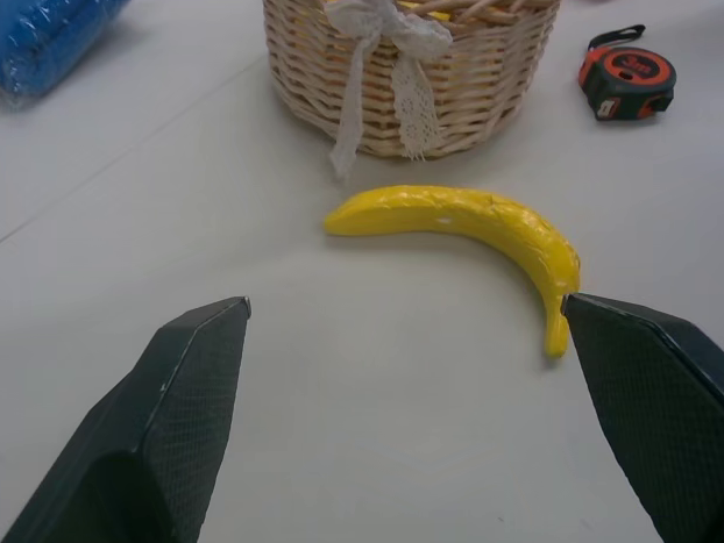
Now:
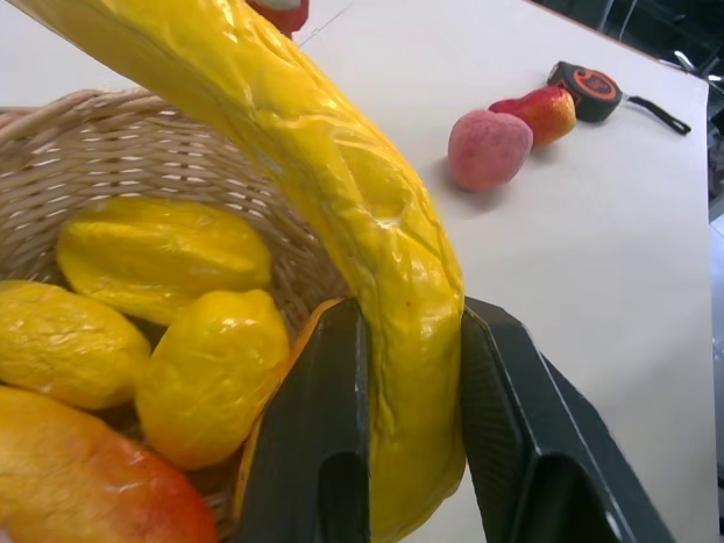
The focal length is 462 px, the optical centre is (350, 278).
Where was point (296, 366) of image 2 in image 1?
on the gripper
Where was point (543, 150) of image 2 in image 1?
out of view
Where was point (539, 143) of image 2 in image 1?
out of view
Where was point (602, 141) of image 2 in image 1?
out of view
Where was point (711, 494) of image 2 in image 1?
out of view
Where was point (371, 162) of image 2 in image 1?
moved
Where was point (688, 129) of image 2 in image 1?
out of view
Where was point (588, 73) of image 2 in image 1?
out of view
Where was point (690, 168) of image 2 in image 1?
out of view
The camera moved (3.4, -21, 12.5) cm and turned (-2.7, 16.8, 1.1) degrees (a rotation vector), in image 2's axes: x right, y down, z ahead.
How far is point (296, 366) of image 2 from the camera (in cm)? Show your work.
Same point in image 1: it moves with the camera, so can't triangulate
Depth ~ 6.9 cm
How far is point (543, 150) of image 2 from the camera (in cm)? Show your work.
Same point in image 1: out of view, so can't triangulate
Depth ~ 41.3 cm
